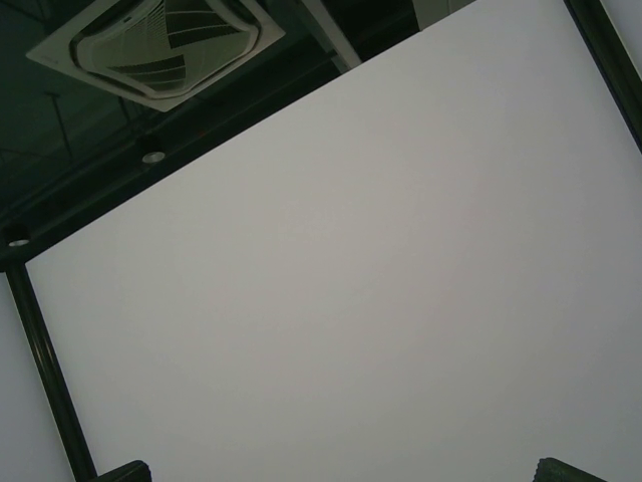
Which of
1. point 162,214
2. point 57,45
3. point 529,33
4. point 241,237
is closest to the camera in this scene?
point 529,33

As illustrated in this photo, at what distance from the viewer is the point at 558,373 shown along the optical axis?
639mm

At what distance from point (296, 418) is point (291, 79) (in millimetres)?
2347

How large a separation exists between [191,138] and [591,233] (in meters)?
2.65

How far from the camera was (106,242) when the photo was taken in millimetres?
915

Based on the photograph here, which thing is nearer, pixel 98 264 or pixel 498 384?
pixel 498 384

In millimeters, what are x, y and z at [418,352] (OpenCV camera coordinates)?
(160, 183, 706)

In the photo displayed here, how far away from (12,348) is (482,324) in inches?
37.40

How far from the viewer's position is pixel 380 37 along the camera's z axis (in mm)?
2656

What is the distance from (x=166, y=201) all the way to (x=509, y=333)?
0.67m

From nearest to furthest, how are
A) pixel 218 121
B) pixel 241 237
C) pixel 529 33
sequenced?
pixel 529 33 < pixel 241 237 < pixel 218 121

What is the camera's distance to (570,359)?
0.63 metres

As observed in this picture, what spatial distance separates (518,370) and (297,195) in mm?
458

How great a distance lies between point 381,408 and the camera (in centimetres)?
72.8

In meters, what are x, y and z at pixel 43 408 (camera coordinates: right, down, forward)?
(-0.594, 0.358, 0.935)

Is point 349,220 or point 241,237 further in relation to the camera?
point 241,237

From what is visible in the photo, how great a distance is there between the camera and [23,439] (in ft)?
2.87

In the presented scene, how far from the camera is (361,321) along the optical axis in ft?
2.42

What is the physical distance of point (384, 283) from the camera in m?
0.72

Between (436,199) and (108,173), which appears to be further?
(108,173)

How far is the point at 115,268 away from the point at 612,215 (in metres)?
0.90

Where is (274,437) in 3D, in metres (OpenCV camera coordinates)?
(-0.085, 0.360, 0.795)

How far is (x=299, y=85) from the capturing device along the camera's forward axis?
273.2 cm
